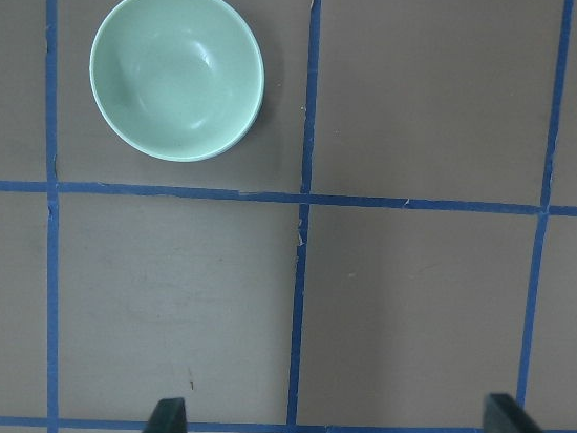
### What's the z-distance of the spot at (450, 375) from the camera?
49.7 cm.

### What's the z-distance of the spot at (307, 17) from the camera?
46.1 cm.

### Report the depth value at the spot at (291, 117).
46.9 cm.

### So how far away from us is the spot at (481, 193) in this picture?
48.1 cm.

